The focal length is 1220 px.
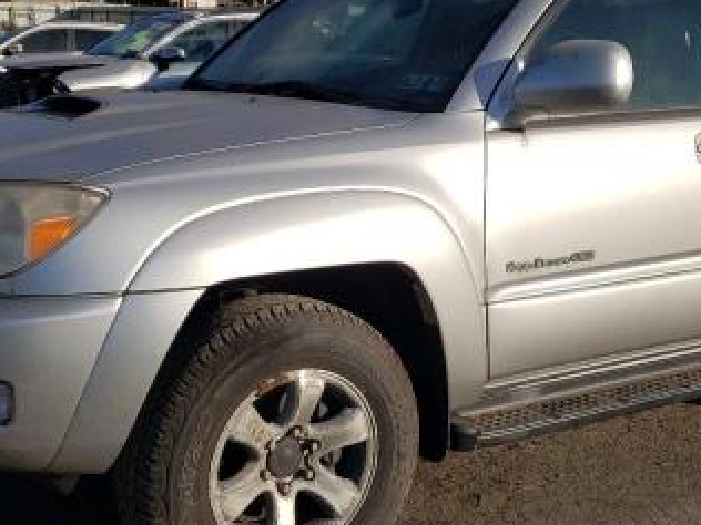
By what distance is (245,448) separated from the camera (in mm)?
3222

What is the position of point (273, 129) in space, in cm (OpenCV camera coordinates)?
(-22, -38, 346)

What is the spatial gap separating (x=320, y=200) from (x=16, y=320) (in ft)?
2.77

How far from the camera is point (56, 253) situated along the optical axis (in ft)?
9.61

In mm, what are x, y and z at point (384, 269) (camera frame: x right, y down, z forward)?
(97, 19, 3409)

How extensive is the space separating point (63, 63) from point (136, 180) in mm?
12443

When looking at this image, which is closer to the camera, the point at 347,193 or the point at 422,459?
the point at 347,193

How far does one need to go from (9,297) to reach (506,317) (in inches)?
56.4

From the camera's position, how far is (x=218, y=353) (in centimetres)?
306

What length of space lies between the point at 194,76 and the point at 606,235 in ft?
5.96

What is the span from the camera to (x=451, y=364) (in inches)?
138

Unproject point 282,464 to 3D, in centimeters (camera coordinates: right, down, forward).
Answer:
(-18, 54, 326)

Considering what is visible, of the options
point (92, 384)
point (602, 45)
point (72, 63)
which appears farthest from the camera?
point (72, 63)

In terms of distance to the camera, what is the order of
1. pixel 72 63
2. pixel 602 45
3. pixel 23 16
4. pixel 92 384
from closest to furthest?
pixel 92 384 < pixel 602 45 < pixel 72 63 < pixel 23 16

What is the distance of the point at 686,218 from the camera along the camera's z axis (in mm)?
3983

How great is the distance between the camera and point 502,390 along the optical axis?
370 cm

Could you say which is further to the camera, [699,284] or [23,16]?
[23,16]

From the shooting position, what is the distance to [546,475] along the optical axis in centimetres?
434

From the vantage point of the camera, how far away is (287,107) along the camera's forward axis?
3801 mm

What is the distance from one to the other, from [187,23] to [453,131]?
414 inches

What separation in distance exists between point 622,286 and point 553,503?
79 centimetres

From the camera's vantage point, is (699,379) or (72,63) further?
(72,63)

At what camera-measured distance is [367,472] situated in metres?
3.39
